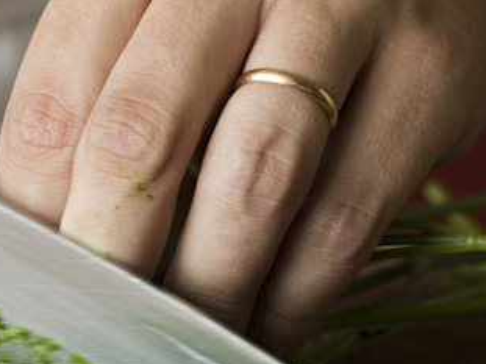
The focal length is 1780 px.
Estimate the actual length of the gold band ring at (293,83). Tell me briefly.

Roughly 0.020m.

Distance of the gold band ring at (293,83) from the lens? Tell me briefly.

Its depth is about 0.359m.

